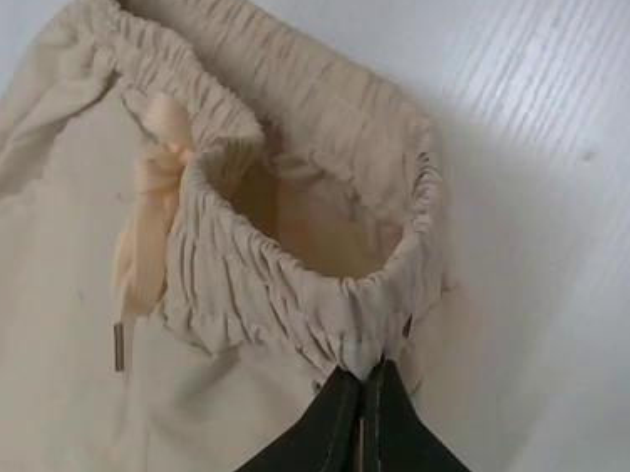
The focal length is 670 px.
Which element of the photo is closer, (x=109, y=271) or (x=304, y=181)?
(x=304, y=181)

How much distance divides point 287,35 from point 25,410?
24.1cm

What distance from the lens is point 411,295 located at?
0.519 ft

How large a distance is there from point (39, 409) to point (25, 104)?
0.155 m

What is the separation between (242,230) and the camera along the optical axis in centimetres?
20.9

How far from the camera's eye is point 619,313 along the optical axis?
23.9 centimetres

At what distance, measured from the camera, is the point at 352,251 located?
26.4cm

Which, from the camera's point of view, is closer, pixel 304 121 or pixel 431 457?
pixel 431 457

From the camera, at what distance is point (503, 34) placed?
0.825 feet

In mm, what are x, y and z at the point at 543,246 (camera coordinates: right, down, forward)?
(89, 4, 250)

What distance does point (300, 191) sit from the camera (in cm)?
27.6

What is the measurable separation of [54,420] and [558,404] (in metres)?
0.254

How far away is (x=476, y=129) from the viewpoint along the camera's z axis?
0.258 meters

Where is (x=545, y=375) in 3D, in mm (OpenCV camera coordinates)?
(92, 56, 253)

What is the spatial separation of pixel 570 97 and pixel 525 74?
1.9cm

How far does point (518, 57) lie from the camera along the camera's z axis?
24.9 cm

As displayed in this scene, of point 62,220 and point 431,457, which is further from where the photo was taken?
point 62,220

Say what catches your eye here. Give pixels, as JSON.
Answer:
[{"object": "gathered elastic waistband", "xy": [272, 245]}, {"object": "pale drawstring", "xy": [146, 245]}]
